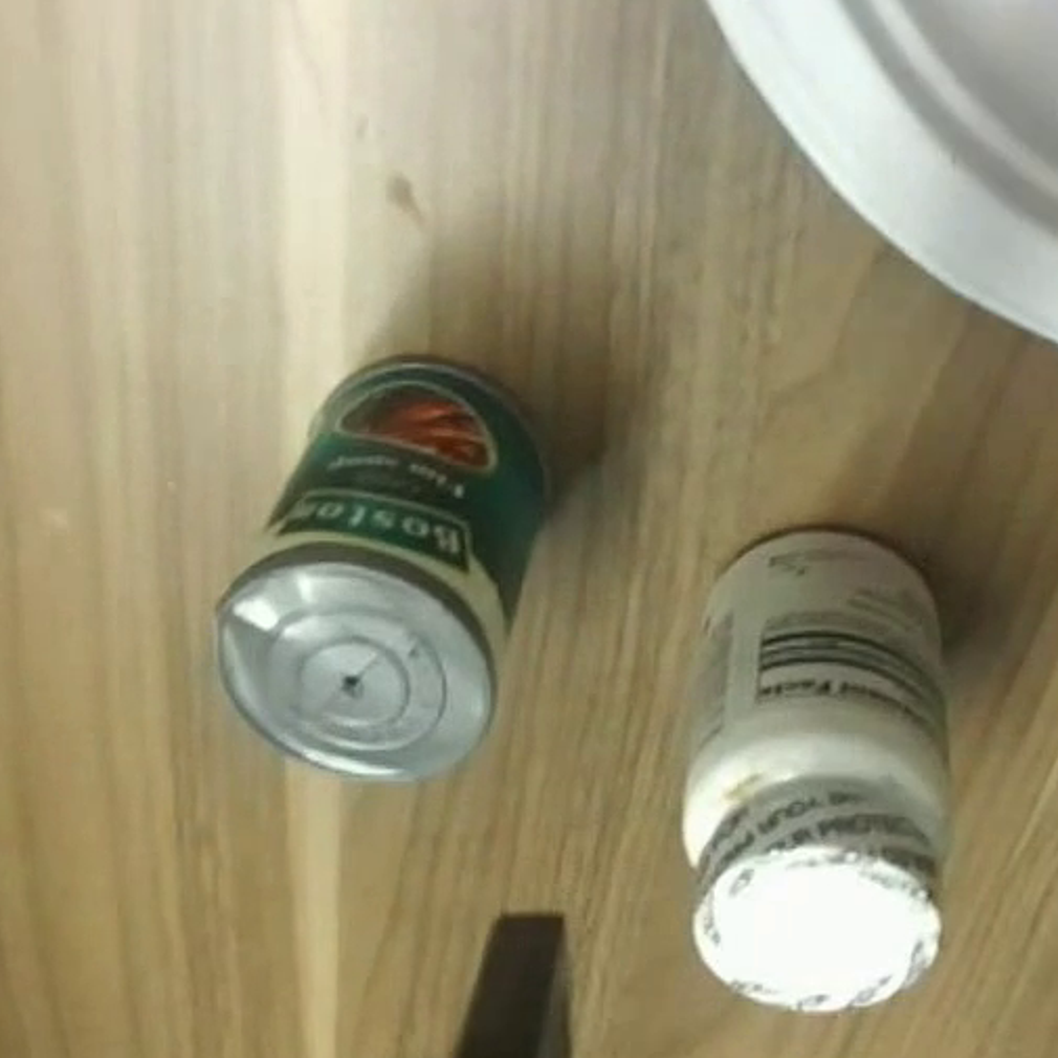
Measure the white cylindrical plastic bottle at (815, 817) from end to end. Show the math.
Real size ≈ 8.9 cm
Endpoints: (806, 1011), (829, 531)
Size in pixels = sqrt((829 - 806)^2 + (1011 - 531)^2) = 481 px
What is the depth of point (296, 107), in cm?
24.6
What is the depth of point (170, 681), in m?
0.33
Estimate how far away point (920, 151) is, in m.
0.23
